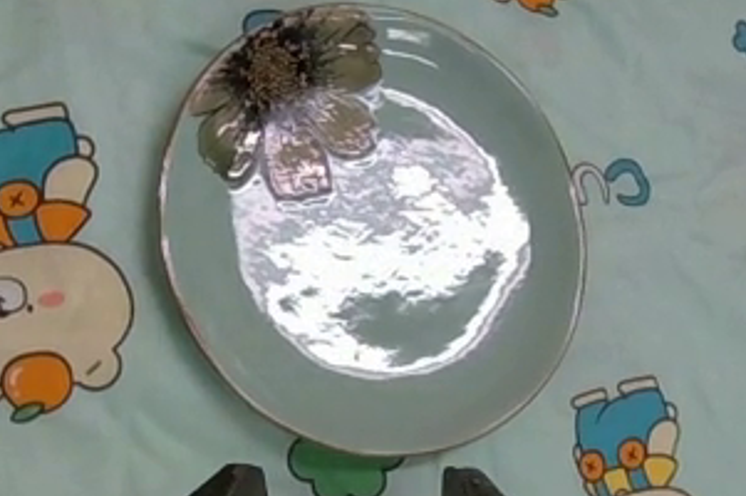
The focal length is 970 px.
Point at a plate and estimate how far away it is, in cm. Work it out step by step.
Pixel: (370, 226)
Edge pixels: (373, 8), (373, 455)
Size in pixels = 455 - 8 = 447 px
Actual size ~ 19.9 cm
Depth = focal length * actual size / size in pixels = 970 * 19.9 / 447 = 43.2 cm
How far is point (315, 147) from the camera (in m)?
0.421
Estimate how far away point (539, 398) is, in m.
0.458
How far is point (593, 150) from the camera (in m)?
0.486
